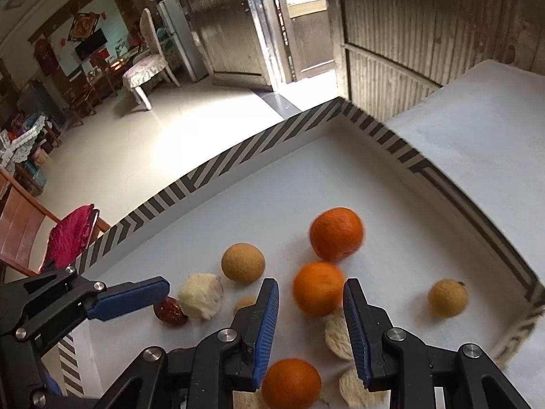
Q: Give me the width of the tan ball @ (243,262), please.
A: 27 mm.
Q: how far apart the tan ball @ (243,262) and the orange @ (291,384)
A: 76 mm.
Q: How far back from the lens is the orange @ (291,384)?
A: 103 mm.
Q: In this picture, how far from the camera is the tan ball @ (243,262)?
A: 148 mm.
